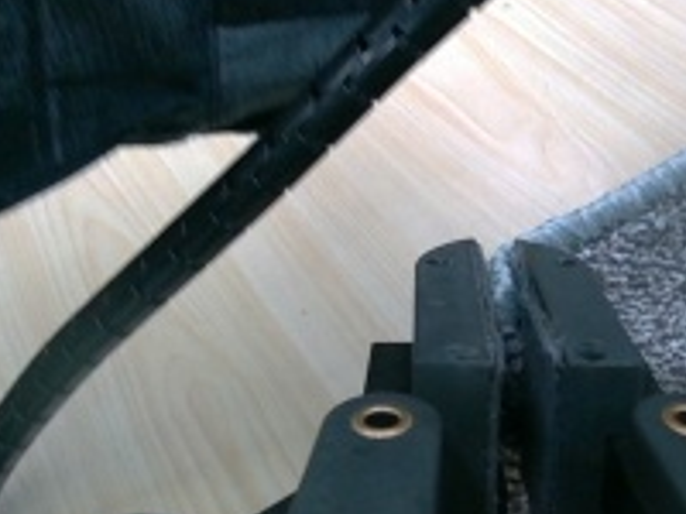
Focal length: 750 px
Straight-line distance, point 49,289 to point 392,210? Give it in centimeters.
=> Estimated: 13.6 cm.
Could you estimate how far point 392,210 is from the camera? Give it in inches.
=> 11.9 in from the camera.
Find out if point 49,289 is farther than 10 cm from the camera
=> yes
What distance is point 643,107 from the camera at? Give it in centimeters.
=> Depth: 32.5 cm.
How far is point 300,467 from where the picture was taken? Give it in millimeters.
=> Estimated at 234 mm.
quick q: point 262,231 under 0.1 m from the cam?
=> no
